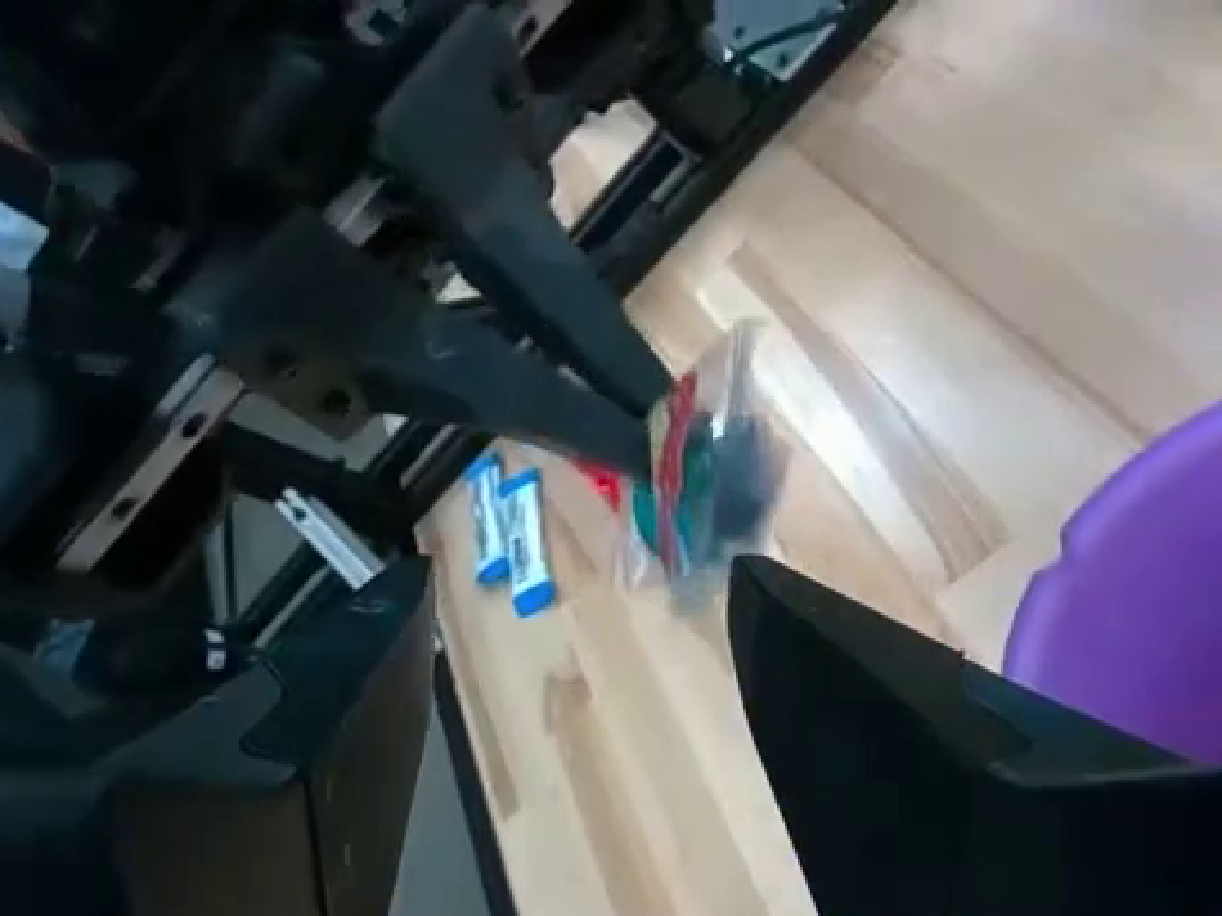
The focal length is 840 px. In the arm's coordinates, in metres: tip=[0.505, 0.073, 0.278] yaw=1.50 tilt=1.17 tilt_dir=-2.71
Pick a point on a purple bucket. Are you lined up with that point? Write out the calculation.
Purple bucket: pixel (1200, 577)
Going straight down, the gripper lands at: (1206, 830)
Offset right in the image: about 0.038 m
Offset up in the image: about 0.049 m
Image right, in the arm's axes = (cos(yaw), sin(yaw)) = (cos(1.50), sin(1.50)) = (0.071, 0.997)
Image up, in the arm's axes = (-sin(yaw), cos(yaw)) = (-0.997, 0.071)
Move = offset right * image right + offset up * image up = 0.038 * (0.071, 0.997) + 0.049 * (-0.997, 0.071) = (-0.046, 0.041) m
New position = tip + move = (0.505, 0.073) + (-0.046, 0.041) = (0.459, 0.114) m
Distance to move = sqrt((-0.046)^2 + 0.041^2) = 0.062 m
Lined up (within 0.02 m)? 0.062 >= 0.02, so no
